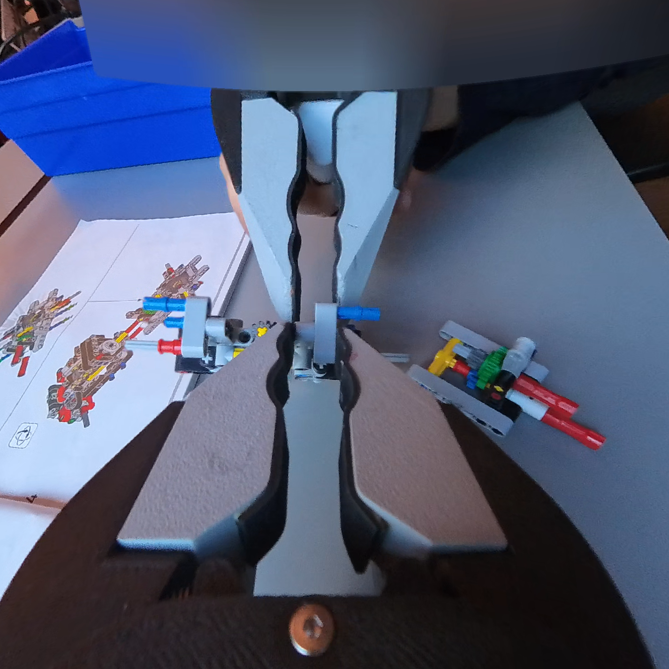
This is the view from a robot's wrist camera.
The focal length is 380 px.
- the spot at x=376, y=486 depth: 72 mm
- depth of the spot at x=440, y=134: 319 mm
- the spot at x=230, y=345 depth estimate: 148 mm
